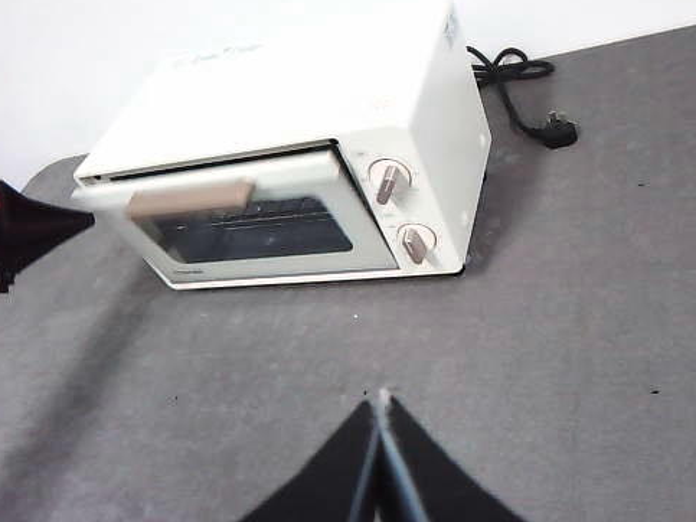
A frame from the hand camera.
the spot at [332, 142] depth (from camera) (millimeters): 549
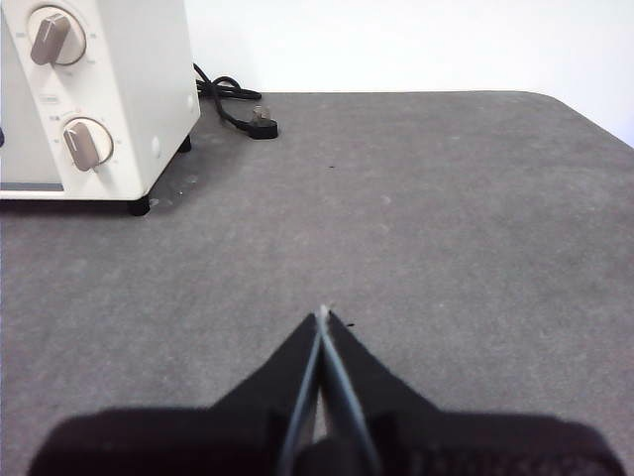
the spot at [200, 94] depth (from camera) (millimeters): 687
